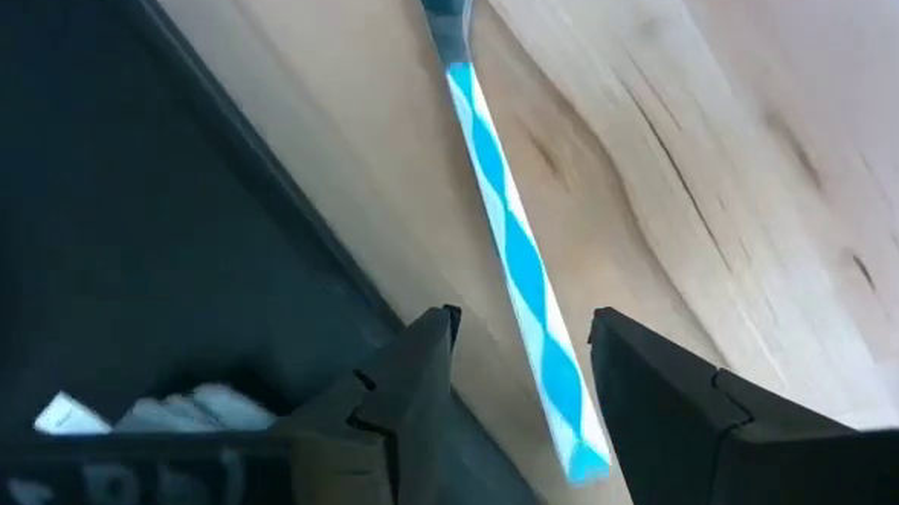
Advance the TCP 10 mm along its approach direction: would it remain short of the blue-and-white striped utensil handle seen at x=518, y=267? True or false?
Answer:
true
